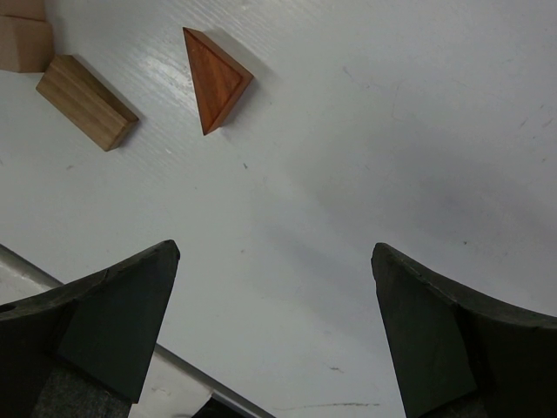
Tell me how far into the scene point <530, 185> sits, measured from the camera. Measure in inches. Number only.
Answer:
8.6
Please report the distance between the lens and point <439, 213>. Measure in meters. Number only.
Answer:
0.235
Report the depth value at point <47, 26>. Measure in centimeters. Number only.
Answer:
21.8
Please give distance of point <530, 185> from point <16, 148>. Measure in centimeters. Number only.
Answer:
36.8
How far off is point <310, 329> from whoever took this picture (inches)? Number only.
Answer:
11.3
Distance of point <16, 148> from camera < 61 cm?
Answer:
yes
